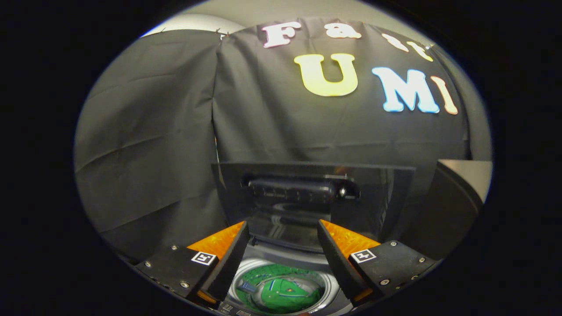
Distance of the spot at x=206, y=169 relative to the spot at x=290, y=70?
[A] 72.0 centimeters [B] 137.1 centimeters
[A]
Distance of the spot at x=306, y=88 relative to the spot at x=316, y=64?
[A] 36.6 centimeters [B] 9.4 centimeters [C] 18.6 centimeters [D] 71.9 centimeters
[C]
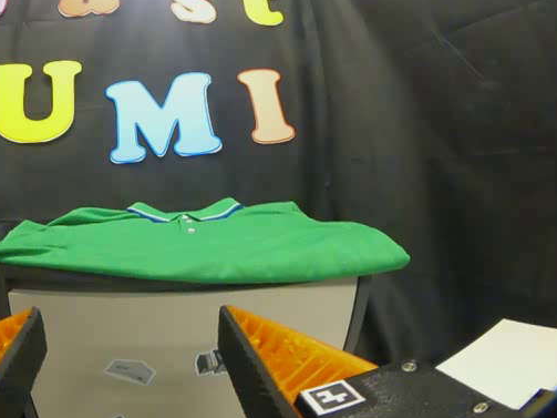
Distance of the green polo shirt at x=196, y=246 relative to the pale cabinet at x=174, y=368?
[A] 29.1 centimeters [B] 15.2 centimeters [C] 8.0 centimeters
[B]
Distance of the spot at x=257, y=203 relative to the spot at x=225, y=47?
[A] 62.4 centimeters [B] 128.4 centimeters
[A]
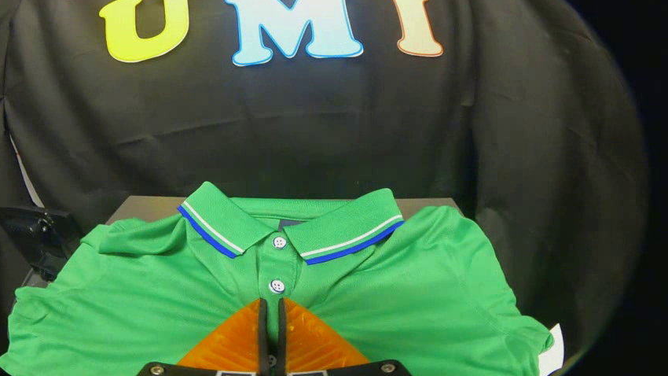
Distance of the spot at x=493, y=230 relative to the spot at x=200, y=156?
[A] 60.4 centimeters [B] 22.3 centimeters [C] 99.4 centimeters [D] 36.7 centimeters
[C]
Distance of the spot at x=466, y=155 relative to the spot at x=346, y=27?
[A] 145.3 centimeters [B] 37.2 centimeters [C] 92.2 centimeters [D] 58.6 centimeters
[D]
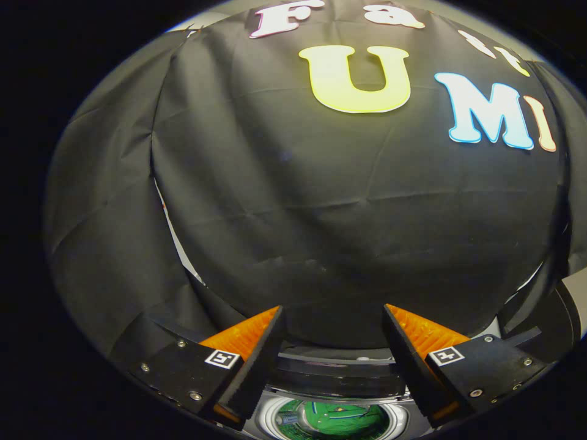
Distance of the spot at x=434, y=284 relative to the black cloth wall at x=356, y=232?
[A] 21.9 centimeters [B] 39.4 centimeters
[B]
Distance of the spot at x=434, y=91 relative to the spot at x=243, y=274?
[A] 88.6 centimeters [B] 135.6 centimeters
[A]
